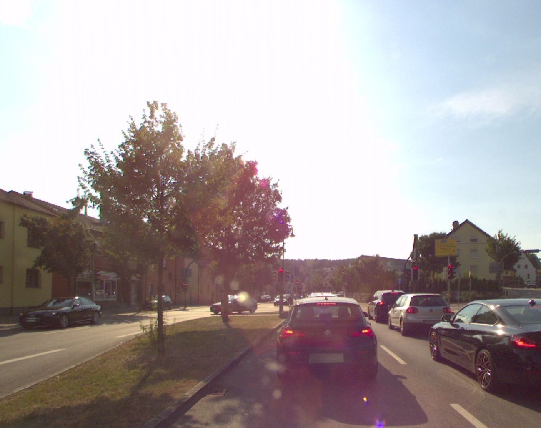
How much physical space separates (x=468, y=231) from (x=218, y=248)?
198ft

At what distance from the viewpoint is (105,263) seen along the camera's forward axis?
38.5 m

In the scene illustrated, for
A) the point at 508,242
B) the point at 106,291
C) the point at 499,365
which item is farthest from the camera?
the point at 508,242

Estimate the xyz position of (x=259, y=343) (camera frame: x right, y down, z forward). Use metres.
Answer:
(-0.32, 3.71, 11.45)

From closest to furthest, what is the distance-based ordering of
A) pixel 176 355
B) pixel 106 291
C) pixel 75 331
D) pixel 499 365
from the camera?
pixel 499 365 < pixel 176 355 < pixel 75 331 < pixel 106 291

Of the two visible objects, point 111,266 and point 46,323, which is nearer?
point 46,323

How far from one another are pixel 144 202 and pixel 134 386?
3.70 m

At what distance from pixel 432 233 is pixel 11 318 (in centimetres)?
4915

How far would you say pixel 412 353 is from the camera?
30.1 ft

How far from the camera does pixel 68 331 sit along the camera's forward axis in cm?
1763

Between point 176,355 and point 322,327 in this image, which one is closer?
point 322,327

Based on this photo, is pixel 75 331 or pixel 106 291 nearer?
pixel 75 331

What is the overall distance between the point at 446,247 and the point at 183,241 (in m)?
24.4

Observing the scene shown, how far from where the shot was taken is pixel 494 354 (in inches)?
207

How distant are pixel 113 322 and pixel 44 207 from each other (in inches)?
671

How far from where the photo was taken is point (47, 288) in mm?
30429

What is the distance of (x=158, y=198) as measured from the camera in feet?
31.2

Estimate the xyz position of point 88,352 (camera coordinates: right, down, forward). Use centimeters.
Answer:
(-474, 360, 1063)

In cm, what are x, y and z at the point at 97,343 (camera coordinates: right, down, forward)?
(-534, 401, 1264)

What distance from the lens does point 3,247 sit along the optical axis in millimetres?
26905

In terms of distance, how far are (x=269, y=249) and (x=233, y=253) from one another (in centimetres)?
302

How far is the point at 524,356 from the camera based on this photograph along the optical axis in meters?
4.87

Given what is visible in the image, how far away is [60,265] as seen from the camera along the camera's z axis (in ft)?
79.9
